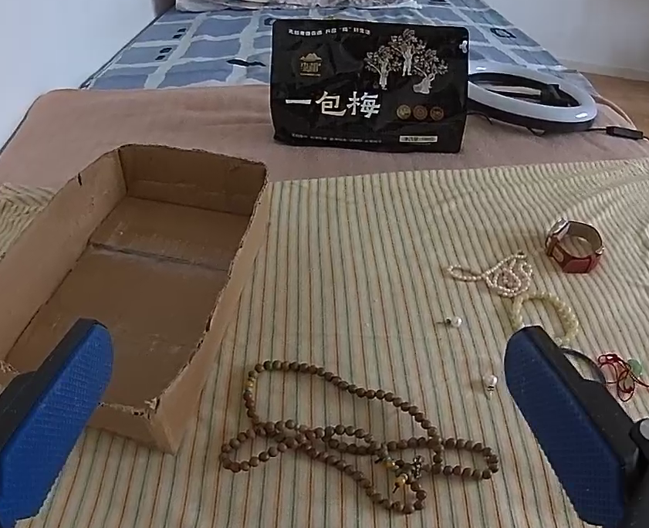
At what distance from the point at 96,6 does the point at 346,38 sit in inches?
24.07

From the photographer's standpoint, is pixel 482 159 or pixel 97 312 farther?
pixel 482 159

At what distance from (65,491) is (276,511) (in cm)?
13.5

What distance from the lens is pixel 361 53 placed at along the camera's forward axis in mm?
513

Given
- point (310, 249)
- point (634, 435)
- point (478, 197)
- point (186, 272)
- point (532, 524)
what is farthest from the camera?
point (478, 197)

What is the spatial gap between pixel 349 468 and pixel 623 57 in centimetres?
222.9

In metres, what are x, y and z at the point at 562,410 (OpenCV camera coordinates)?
(0.048, 0.031, 0.085)

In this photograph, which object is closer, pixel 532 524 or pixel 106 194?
pixel 532 524

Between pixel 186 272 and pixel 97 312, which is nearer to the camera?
pixel 97 312

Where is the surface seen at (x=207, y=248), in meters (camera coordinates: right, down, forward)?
(-0.102, -0.013, 0.411)

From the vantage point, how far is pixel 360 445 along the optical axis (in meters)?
0.29

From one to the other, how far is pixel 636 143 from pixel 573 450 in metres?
0.71

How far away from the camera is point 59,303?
1.158ft

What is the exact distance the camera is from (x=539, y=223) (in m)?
0.45

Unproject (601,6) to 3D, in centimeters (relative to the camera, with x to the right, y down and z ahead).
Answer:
(120.5, -103.5, 155.8)

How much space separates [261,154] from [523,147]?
1.114 ft

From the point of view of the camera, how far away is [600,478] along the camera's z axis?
2.74 inches

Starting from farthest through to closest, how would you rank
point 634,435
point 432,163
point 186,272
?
1. point 432,163
2. point 186,272
3. point 634,435

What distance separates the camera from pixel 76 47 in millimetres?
730

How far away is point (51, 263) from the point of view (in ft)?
1.17

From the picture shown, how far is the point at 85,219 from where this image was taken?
401 millimetres

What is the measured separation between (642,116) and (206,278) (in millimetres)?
1780

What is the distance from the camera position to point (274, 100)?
53.4 centimetres
